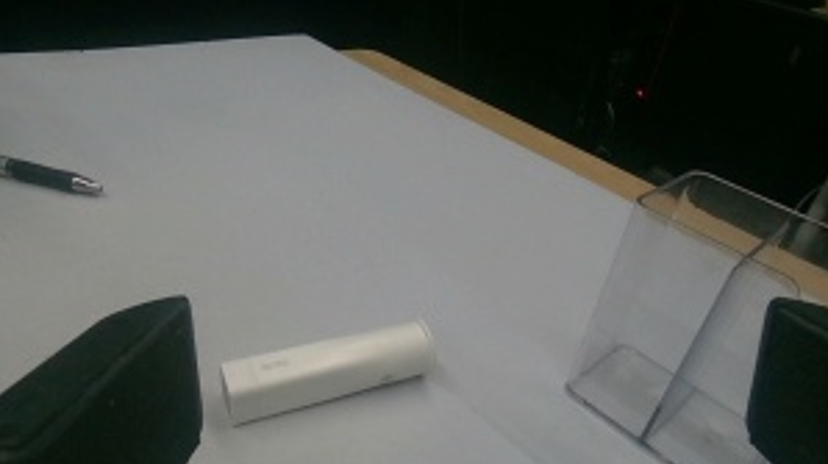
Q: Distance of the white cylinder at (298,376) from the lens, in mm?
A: Its depth is about 242 mm.
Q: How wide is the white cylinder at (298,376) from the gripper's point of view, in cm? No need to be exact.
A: Just about 2 cm.
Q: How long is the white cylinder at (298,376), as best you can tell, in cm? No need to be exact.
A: It comes to about 9 cm.
